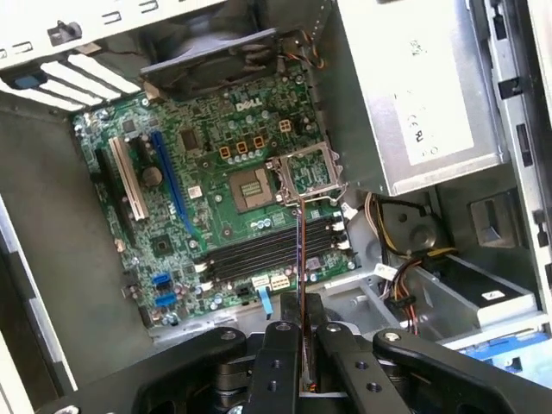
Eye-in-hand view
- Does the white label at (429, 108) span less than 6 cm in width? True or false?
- True
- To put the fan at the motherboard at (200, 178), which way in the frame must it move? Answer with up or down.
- Down
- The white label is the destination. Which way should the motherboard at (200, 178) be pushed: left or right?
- Right
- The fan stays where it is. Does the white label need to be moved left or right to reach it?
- Left
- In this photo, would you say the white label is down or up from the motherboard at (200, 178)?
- Up
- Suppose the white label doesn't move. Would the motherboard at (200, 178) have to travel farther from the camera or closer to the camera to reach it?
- Closer
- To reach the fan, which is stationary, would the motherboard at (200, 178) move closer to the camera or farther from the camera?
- Closer
